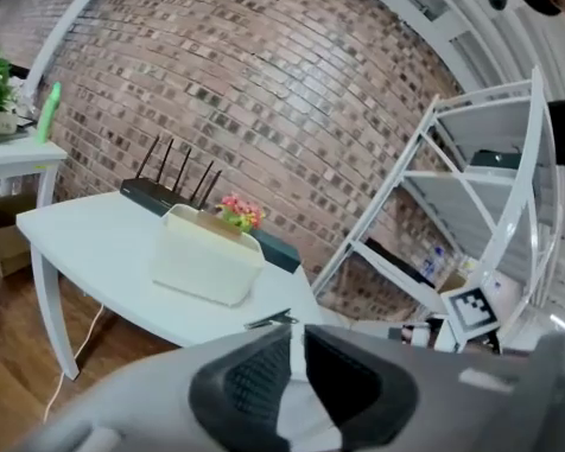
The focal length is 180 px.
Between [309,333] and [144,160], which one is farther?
[144,160]

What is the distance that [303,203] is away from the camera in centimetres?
81.2

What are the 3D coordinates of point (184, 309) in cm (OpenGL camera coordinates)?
(-18.0, -14.9, -28.3)

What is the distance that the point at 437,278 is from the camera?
1048 mm

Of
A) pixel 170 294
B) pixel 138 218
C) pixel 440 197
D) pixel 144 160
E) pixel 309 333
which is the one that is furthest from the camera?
pixel 440 197

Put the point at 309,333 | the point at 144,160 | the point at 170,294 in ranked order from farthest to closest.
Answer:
the point at 144,160, the point at 170,294, the point at 309,333

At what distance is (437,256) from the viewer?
0.684 meters

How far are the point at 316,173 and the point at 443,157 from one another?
20.62 inches

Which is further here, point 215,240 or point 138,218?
point 138,218

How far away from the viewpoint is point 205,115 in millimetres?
672

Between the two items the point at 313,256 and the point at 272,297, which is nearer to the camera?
the point at 272,297

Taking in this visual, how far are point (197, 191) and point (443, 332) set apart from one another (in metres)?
0.800

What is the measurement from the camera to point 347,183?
80.9 cm

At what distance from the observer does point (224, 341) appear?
81mm

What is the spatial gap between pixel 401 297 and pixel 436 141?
1018mm

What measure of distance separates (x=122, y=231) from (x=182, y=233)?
190mm

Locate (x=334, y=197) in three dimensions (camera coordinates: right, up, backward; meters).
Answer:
(0.242, 0.136, -0.820)

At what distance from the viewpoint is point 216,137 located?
0.701m

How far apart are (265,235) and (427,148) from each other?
1.008 meters

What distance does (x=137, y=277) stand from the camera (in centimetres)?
27.6

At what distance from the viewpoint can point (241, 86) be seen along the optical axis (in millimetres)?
656

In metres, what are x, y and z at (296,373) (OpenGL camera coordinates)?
(0.026, -0.289, -0.286)

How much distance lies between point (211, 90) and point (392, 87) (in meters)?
0.864
